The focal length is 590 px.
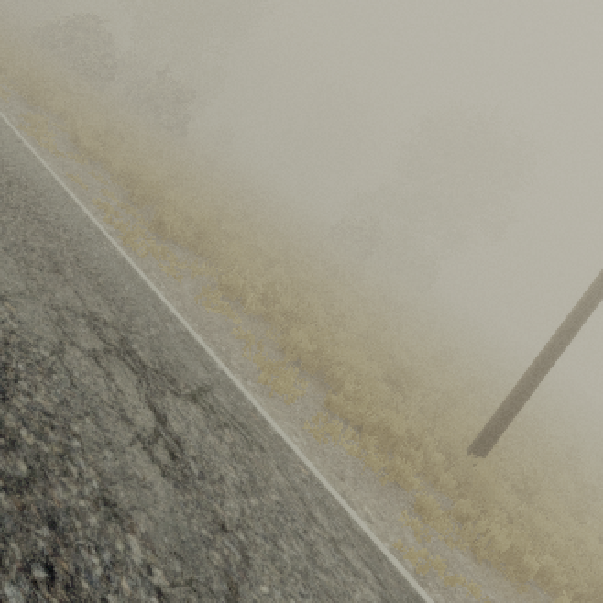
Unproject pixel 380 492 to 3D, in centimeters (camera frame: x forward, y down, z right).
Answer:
(737, 220, 92)

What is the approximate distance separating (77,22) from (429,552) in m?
31.9

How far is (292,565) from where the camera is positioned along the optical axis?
4513mm

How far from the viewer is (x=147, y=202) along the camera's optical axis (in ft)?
40.4

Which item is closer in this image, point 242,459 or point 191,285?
point 242,459

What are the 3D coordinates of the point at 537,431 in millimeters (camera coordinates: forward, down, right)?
(15933, 3230, 6068)

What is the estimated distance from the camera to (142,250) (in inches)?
377

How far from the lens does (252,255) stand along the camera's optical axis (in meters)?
13.6

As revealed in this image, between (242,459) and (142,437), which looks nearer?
(142,437)

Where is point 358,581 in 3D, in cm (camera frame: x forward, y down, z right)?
(495, 214, 43)

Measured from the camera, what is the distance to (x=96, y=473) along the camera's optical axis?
12.8 ft

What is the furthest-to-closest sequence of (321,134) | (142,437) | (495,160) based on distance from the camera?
(321,134), (495,160), (142,437)

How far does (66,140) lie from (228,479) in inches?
466

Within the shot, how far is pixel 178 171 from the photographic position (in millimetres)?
18408

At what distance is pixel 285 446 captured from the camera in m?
6.34

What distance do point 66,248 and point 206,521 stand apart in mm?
4188

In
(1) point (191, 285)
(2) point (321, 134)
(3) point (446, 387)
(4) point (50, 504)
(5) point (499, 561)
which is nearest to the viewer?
(4) point (50, 504)

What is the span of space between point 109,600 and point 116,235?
23.8ft

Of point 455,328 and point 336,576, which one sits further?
point 455,328

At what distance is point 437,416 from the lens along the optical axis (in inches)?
471
